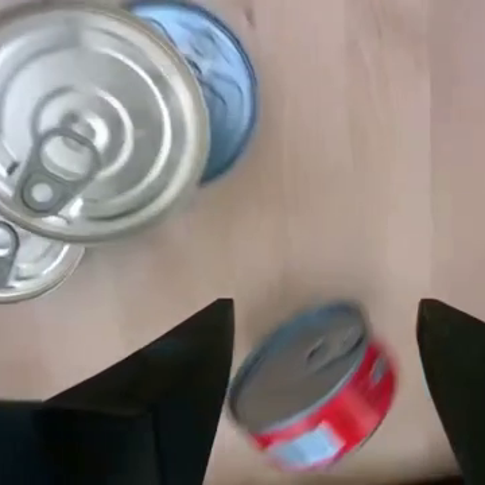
Q: How wide should I open the fingers to get around the small red-sided tin?
A: 0.071 meters
Q: Looking at this photo, what's the depth of the small red-sided tin?
A: 0.186 meters
